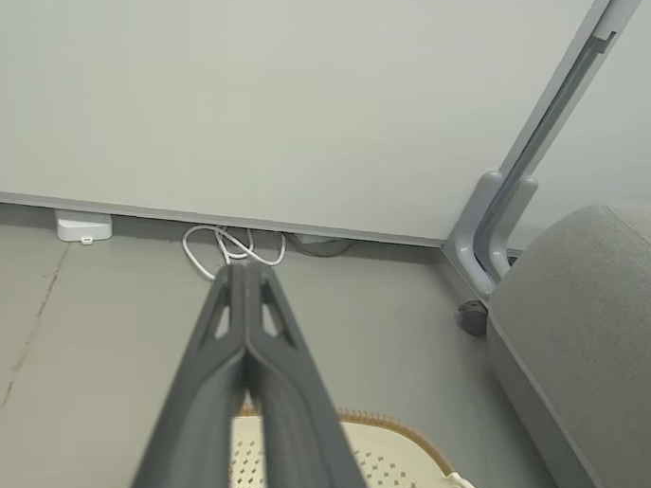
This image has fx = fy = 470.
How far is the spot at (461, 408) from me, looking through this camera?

~731 mm

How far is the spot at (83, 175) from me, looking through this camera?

~705 mm

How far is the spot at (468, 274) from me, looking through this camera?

~921 mm

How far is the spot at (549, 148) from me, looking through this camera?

~890 mm

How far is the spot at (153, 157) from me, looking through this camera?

~716 mm

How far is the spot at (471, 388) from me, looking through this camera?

~773 mm

